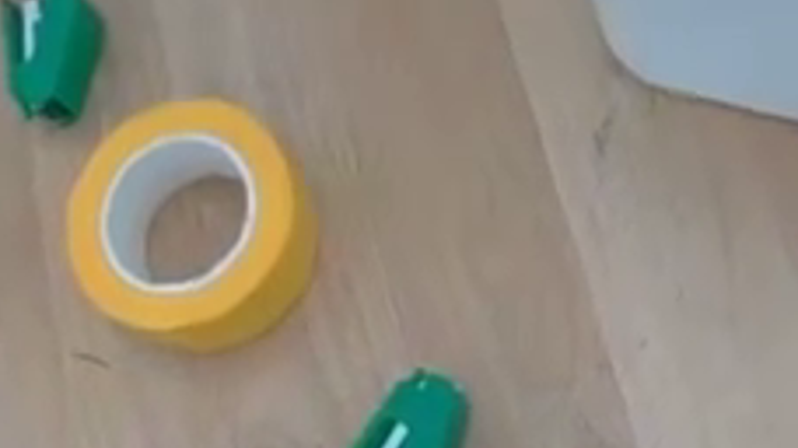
the yellow tape at <183, 141> how wide
Approximately 64 mm.

Checking: how far is the yellow tape at <183, 141> from my camera right now?
Approximately 292 mm.

